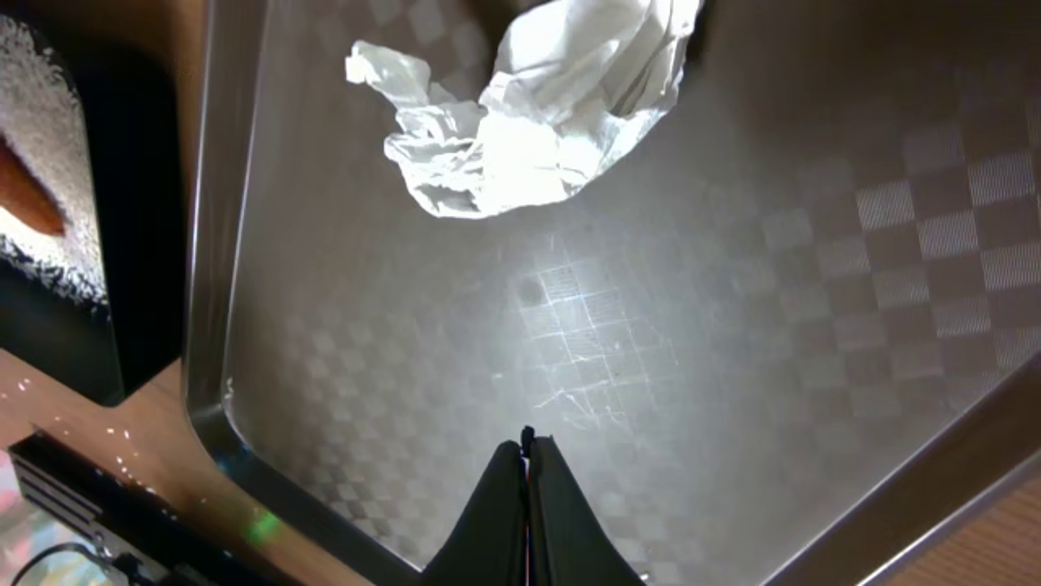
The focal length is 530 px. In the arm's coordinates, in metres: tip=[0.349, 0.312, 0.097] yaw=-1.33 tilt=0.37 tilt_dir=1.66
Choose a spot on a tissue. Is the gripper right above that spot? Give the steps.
Tissue: pixel (496, 153)
Spot straight below the gripper: (624, 289)
Gap right in the image ≈ -0.023 m
Gap up in the image ≈ 0.051 m
Image right, in the arm's axes = (cos(yaw), sin(yaw)) = (cos(-1.33), sin(-1.33)) = (0.238, -0.971)
Image up, in the arm's axes = (-sin(yaw), cos(yaw)) = (0.971, 0.238)
Move = gap right × image right + gap up × image up = -0.023 × (0.238, -0.971) + 0.051 × (0.971, 0.238) = (0.044, 0.034) m
New position = tip + move = (0.349, 0.312) + (0.044, 0.034) = (0.393, 0.346) m
Length of the move = √(0.044² + 0.034²) = 0.056 m
Lined up (within 0.02 m)? 0.056 ≥ 0.02, so no
